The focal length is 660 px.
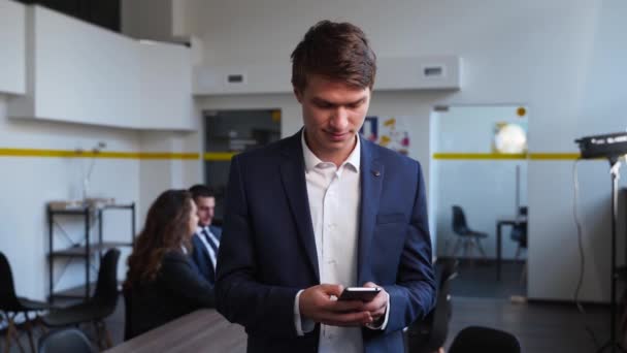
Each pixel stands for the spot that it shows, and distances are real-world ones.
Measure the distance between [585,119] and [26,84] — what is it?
5835mm

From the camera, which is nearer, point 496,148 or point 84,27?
point 84,27

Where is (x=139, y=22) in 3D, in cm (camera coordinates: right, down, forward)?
(-233, -207, 878)

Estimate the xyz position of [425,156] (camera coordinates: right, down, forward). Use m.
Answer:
(1.32, -0.24, 7.71)

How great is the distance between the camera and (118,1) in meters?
8.82

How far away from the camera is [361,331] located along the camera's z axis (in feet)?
4.83

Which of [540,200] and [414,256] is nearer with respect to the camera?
[414,256]

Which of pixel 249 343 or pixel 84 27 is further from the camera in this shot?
pixel 84 27

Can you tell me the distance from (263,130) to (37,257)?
119 inches

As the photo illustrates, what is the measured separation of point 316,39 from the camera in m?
1.39

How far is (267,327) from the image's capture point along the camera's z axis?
136cm

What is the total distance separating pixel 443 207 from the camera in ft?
33.4

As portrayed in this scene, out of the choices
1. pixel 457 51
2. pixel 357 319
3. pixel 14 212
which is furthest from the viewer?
pixel 457 51

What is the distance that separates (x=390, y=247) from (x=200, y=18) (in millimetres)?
7513

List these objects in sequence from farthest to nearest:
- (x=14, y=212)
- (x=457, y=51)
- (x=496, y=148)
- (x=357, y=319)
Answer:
(x=496, y=148) > (x=457, y=51) > (x=14, y=212) > (x=357, y=319)

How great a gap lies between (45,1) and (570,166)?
612 cm

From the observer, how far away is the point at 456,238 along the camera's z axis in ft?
33.3

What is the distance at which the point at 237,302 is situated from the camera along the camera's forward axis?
1.38 metres

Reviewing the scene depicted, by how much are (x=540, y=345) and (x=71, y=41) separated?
17.6 ft

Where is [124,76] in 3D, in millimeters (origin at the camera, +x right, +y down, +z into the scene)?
(-2176, -1144, 7535)

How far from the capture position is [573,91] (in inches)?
288

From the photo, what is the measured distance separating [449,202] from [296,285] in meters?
9.04

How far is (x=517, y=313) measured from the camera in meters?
7.02
